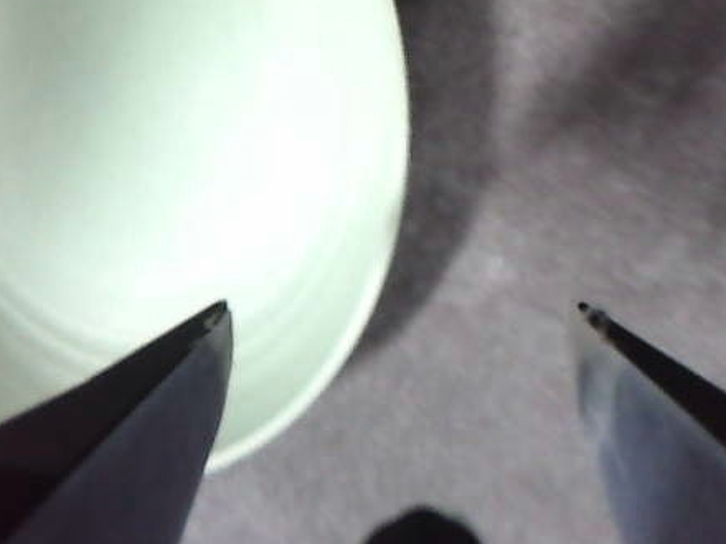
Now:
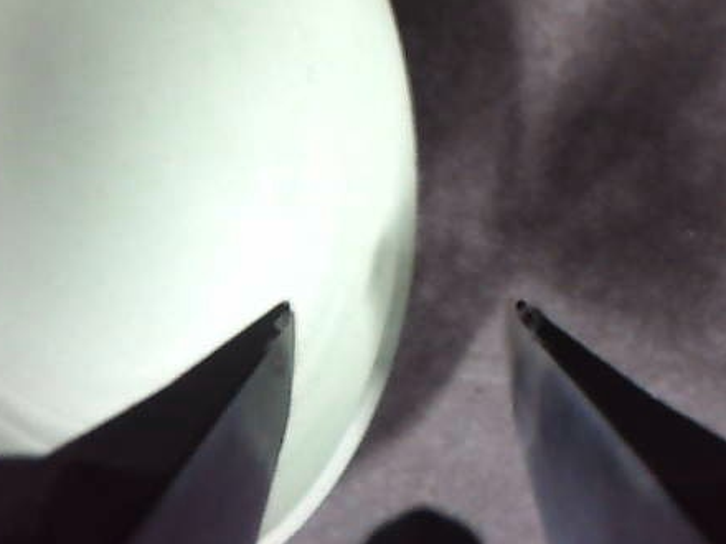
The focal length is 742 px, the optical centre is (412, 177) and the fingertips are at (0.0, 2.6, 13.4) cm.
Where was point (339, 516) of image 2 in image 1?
[330, 412]
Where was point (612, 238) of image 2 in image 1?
[564, 187]
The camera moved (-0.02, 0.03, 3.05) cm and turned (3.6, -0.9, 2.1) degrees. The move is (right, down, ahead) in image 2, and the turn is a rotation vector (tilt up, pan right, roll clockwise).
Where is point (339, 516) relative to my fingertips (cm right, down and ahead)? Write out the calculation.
In image 1: (330, 412)
Lens distortion: small
Without the rotation = (330, 412) rotated by (-3.6, 0.9, -2.1) degrees = (350, 467)
Disparity in y = 467 - 516 = -49 px
Pixels from centre = 467 - 177 = 290 px
Depth = (focal length * move down - pixels from centre * move ahead) / disparity = (742 * 0.03 - 290 * 3.05) / (-49) = (22.26 - 884.5) / (-49) = -862.24 / (-49) = 17.6 cm
Right of the camera = (x - centre x) * depth / focal length = (339 - 412) * 17.6 / 742 = -1.7 cm
Down from the camera = (y - centre y) * depth / focal length = (516 - 177) * 17.6 / 742 = 8.0 cm
From the fingertips = (right, down, depth) - fingertips = (-1.7, 8.0, 17.6) - (0.0, 2.6, 13.4) = (-1.7, 5.4, 4.2) cm
If I closed now, would that point be between the fingertips? no
